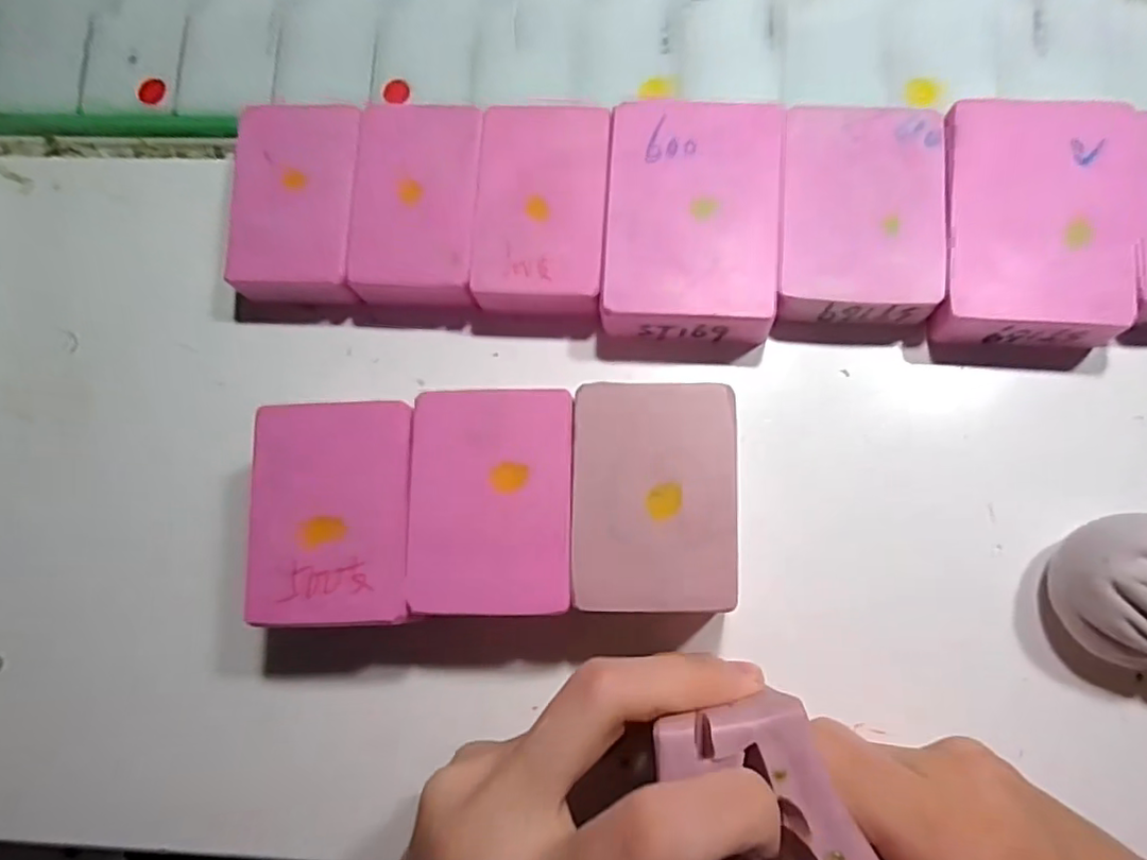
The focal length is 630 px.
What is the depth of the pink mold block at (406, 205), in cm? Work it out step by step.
Endpoints: (419, 106), (407, 306)
Real size ≈ 7.1 cm
Size in the image = √((419 − 407)² + (306 − 106)²) = 200 px
Distance = focal length × real size / size in the image = 630 × 7.1 / 200 = 22.4 cm
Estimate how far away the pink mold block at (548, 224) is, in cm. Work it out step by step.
Endpoints: (546, 106), (532, 316)
Real size ≈ 7.3 cm
Size in the image = √((546 − 532)² + (316 − 106)²) = 210 px
Distance = focal length × real size / size in the image = 630 × 7.3 / 210 = 21.9 cm
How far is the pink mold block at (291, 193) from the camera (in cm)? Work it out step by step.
Endpoints: (295, 105), (288, 304)
Real size ≈ 7.1 cm
Size in the image = √((295 − 288)² + (304 − 105)²) = 199 px
Distance = focal length × real size / size in the image = 630 × 7.1 / 199 = 22.5 cm
